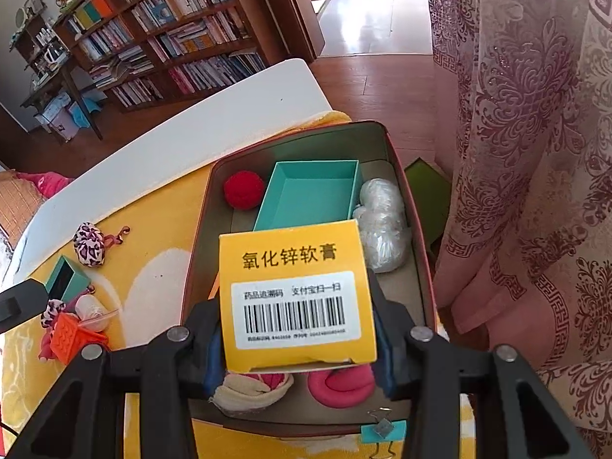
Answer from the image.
Should a planner that only sees the right half of the picture be able to grasp the orange studded cube at pixel column 69, row 339?
A) no
B) yes
A
If a cloth is pulled across the picture starting from the right edge, which gets covered first: the orange studded cube at pixel column 69, row 339 or the red ball?
A) the orange studded cube
B) the red ball
B
